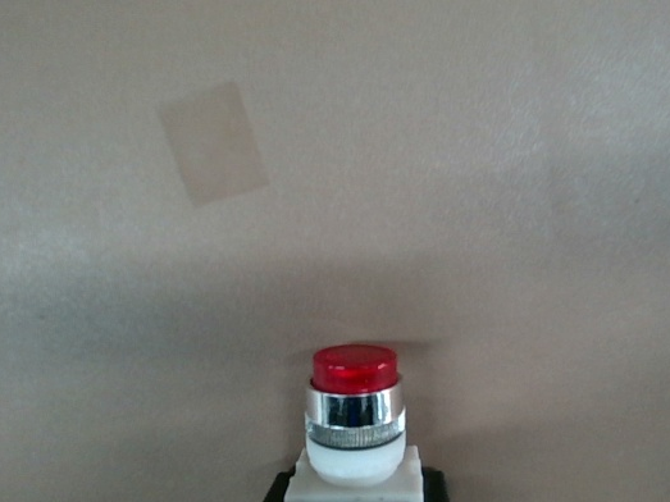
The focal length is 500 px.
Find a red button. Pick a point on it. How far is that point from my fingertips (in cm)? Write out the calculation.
Where the fingertips would meet: pixel (361, 500), depth ≈ 16.4 cm
Red button: pixel (355, 368), depth ≈ 12.8 cm
Forward = object depth - fingertip depth = 12.8 - 16.4 = -3.6 cm
Right of the fingertips ≈ 0.1 cm
Down from the fingertips ≈ -4.8 cm
Distance = sqrt(forward^2 + right^2 + down^2) = sqrt((-3.6)^2 + 0.1^2 + (-4.8)^2) = 6.0 cm
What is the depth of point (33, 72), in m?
0.134
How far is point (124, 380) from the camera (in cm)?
14.9
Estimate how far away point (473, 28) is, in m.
0.134
